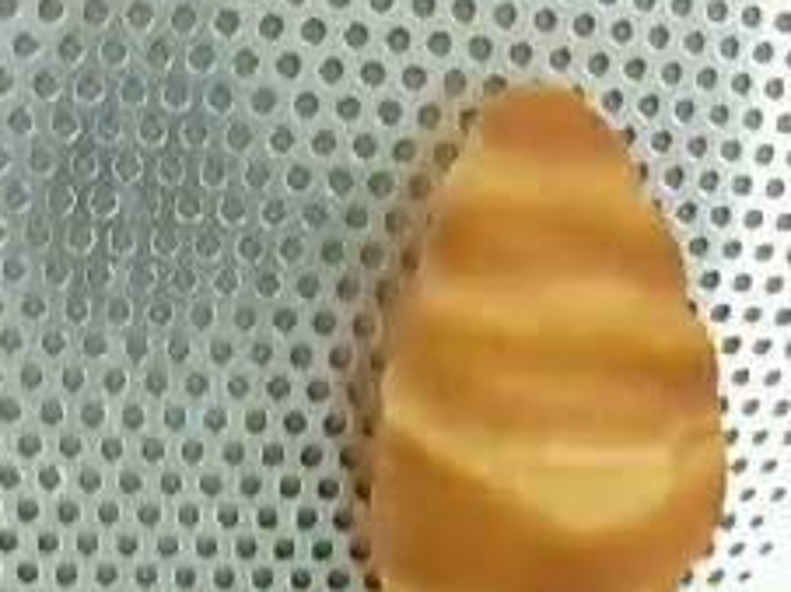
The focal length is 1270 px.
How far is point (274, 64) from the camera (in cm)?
23.3
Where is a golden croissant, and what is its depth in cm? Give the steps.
Position in the image: (547, 436)
Edge pixels: (376, 431), (722, 454)
Size in the image = √((722 - 376)² + (454 - 431)²) = 347 px
Physical size ≈ 6.3 cm
Distance = focal length × physical size / size in the image = 1270 × 6.3 / 347 = 23.1 cm
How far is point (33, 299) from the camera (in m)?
0.24
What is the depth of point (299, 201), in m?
0.24
